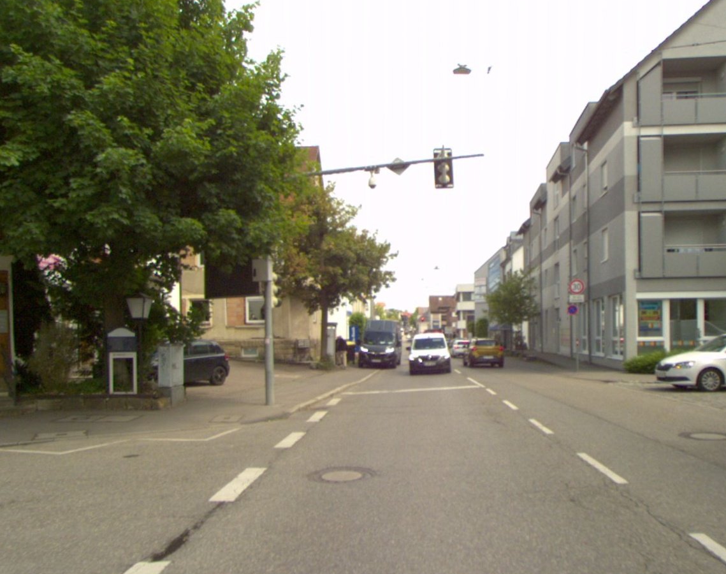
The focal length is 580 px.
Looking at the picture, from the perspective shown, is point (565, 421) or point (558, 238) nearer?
point (565, 421)

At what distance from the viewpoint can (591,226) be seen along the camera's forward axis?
27373 millimetres

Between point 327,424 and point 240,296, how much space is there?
4.05 metres

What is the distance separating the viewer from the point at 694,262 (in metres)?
20.9

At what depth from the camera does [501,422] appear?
10.8 meters

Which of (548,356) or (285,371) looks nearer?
(285,371)

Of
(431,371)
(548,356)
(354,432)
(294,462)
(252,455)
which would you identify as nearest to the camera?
(294,462)

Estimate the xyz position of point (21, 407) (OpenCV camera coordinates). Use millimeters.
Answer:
(-7241, 2631, 12918)

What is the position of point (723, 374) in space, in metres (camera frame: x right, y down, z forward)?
(8.53, 2.05, 12.87)

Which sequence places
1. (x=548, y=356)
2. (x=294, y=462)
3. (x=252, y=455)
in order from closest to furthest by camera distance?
(x=294, y=462), (x=252, y=455), (x=548, y=356)

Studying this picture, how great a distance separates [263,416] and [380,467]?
18.0 feet

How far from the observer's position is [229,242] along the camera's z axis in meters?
10.7

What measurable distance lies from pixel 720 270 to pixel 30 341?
880 inches

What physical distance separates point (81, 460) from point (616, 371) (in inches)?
794

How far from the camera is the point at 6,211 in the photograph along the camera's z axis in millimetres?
9289

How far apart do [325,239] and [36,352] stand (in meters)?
16.8

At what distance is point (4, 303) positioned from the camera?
1348 cm

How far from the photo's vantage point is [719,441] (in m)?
8.11

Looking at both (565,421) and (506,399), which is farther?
(506,399)

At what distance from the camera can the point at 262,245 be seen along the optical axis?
12542mm

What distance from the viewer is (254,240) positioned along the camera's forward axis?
10730 millimetres

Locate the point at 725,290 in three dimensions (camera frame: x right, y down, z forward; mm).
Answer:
(13684, 136, 20781)

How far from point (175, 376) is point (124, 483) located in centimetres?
649
